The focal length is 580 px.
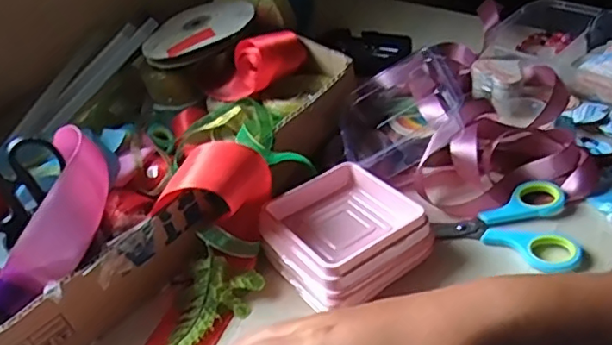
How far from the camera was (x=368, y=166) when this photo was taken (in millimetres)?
438

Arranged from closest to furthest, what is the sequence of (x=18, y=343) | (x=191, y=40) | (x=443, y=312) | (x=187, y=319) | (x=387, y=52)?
(x=443, y=312) < (x=18, y=343) < (x=187, y=319) < (x=191, y=40) < (x=387, y=52)

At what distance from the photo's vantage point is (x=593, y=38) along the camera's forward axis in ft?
1.774

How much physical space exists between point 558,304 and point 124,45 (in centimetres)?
47.4

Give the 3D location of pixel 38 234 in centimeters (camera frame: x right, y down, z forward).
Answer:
(-17.4, 4.0, 37.4)

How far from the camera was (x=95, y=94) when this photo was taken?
0.571m

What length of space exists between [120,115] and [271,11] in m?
0.186

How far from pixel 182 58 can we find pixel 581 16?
395mm

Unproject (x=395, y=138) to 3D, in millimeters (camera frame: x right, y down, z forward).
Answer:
(76, -29, 490)

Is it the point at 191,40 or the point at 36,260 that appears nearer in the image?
the point at 36,260

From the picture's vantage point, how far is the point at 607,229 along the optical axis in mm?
407

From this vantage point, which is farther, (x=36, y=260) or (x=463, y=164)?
(x=463, y=164)

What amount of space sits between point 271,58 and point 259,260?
0.603 feet

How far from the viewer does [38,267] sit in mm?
371

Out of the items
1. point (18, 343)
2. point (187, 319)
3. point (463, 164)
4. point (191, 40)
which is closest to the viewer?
point (18, 343)

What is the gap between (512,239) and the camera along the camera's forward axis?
40.5cm

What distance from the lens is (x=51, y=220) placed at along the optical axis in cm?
37.6

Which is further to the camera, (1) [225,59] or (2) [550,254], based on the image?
(1) [225,59]

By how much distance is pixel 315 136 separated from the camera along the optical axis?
48.7 centimetres

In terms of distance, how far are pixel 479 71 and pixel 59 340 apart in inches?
15.96

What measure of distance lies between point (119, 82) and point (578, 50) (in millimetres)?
457

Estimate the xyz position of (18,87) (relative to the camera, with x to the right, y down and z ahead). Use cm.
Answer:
(-28.8, -8.5, 57.9)

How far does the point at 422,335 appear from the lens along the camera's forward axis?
10.24 inches
